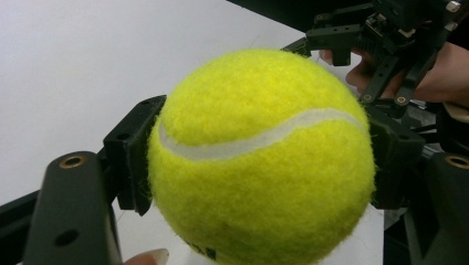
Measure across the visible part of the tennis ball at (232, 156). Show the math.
Real span ≈ 6.6 cm
Edge pixels: (148, 156), (373, 156)
Span in the image = 373 - 148 = 225 px
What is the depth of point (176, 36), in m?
0.313
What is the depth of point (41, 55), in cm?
24.9
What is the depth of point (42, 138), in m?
0.197
